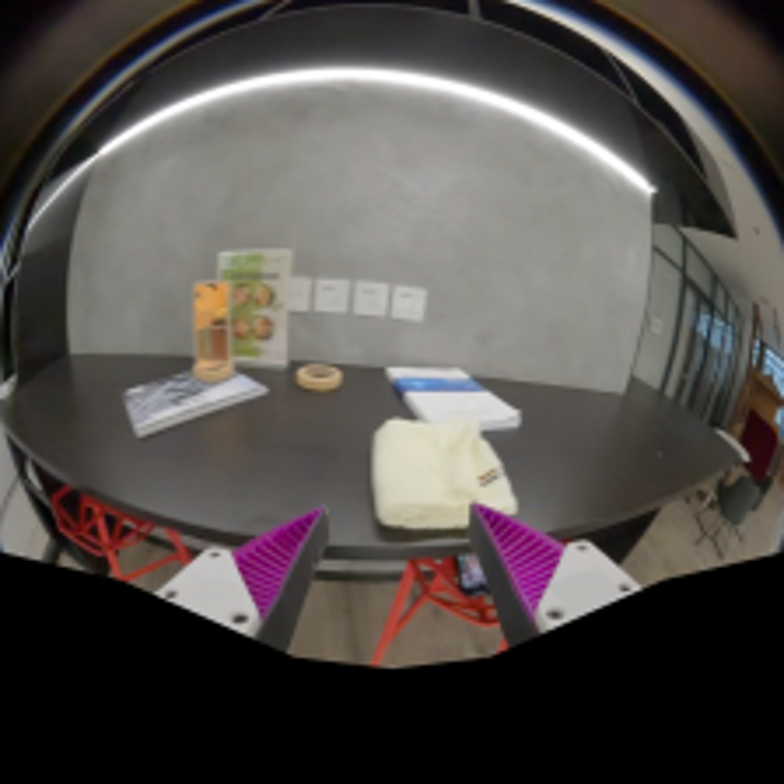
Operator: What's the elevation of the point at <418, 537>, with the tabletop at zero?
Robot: roughly 0.000 meters
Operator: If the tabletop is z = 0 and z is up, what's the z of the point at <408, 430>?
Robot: roughly 0.052 meters
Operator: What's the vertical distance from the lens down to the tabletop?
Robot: roughly 0.272 meters
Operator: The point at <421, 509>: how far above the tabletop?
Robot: roughly 0.025 meters
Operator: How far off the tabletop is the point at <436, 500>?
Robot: roughly 0.033 meters
